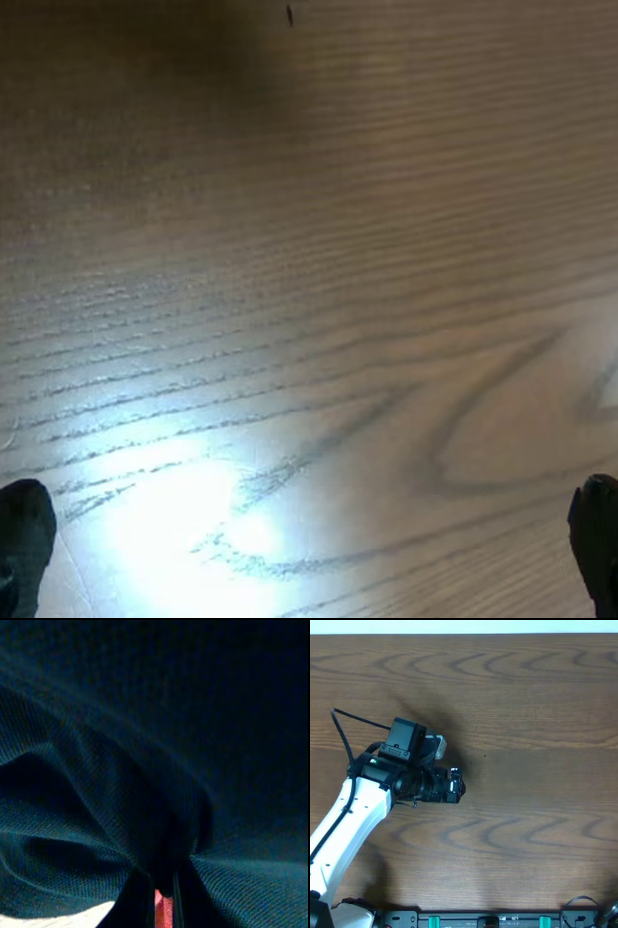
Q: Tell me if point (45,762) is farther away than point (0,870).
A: No
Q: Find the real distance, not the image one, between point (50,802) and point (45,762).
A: 1.7 cm
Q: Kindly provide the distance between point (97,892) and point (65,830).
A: 3.6 cm
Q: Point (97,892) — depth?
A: 13.4 cm
